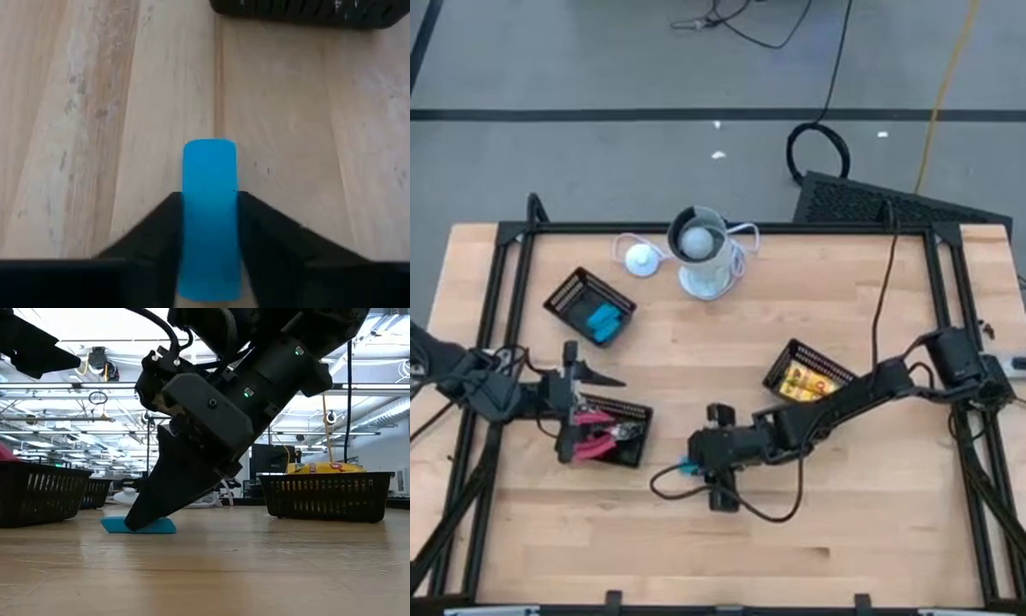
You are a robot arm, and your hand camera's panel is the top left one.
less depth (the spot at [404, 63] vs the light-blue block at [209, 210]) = the light-blue block at [209, 210]
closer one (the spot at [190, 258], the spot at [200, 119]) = the spot at [190, 258]
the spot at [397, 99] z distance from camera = 12.4 cm
